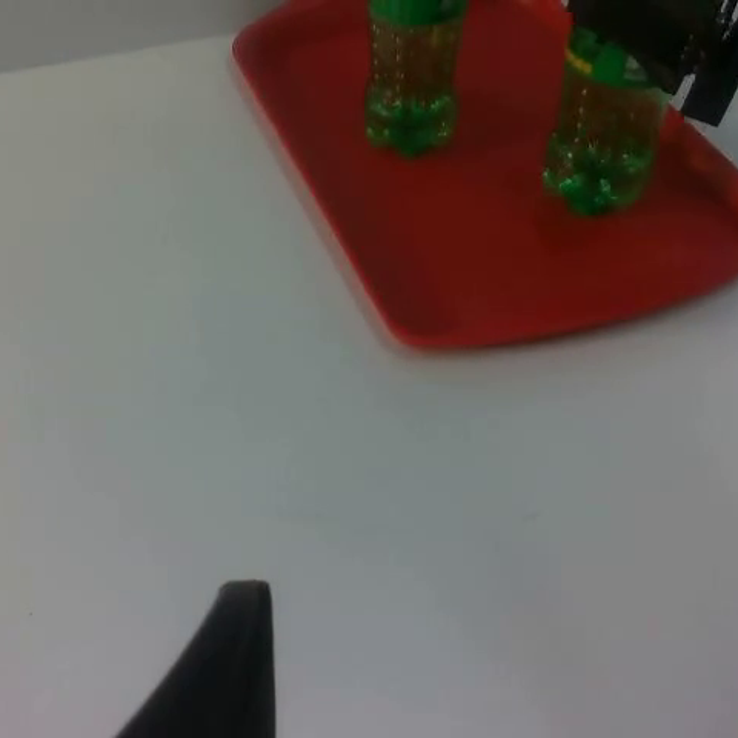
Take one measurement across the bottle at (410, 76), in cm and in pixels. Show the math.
True size: about 5.1 cm
Opposite edges: (371, 75), (453, 78)
Size in the image = sqrt((453 - 371)^2 + (78 - 75)^2) = 82 px
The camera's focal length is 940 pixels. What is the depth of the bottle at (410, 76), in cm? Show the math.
Distance = focal length * true size / size in the image = 940 * 5.1 / 82 = 58.5 cm
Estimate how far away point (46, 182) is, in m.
0.623
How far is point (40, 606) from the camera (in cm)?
42.8
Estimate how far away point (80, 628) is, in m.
0.420
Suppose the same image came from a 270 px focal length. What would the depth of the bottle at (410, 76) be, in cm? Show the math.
Distance = focal length * true size / size in the image = 270 * 5.1 / 82 = 16.8 cm
